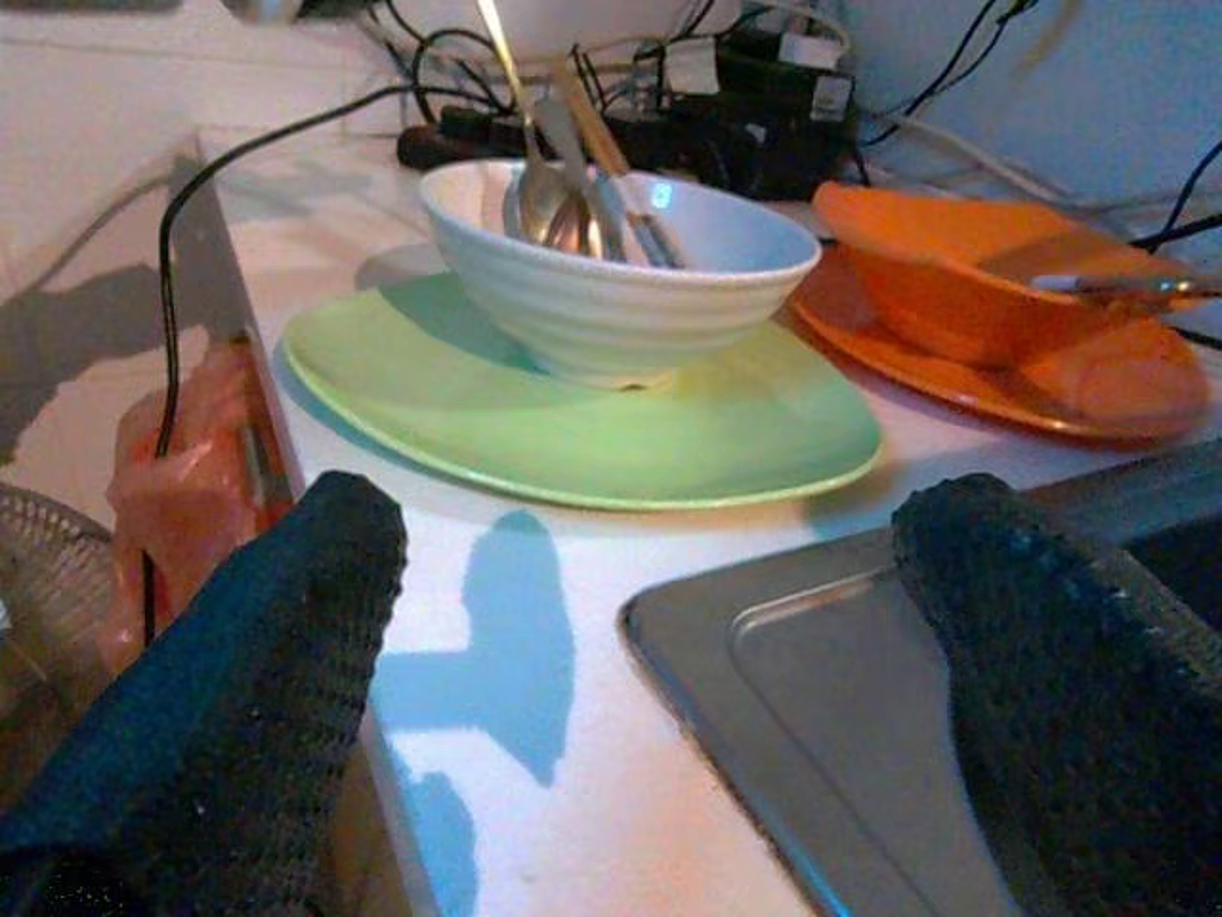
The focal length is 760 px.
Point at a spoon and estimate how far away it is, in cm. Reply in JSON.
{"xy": [541, 190], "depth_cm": 33.1}
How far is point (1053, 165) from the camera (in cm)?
52.8
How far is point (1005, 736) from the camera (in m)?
0.079
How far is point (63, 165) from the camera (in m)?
0.621
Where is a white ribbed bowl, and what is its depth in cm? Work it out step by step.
Location: (600, 323)
Edges: (447, 263), (785, 296)
Size in pixels = √((785 − 447)² + (296 − 263)²) = 340 px
Real size ≈ 12.2 cm
Distance from the camera = focal length × real size / size in pixels = 760 × 12.2 / 340 = 27.3 cm
